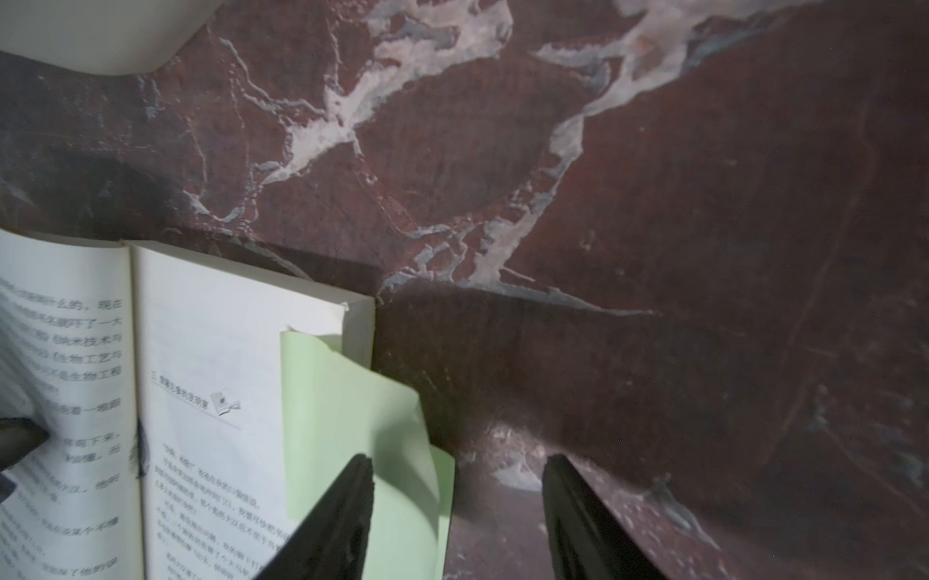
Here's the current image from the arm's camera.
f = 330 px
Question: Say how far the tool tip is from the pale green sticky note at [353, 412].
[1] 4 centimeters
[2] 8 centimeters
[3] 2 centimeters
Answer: [1] 4 centimeters

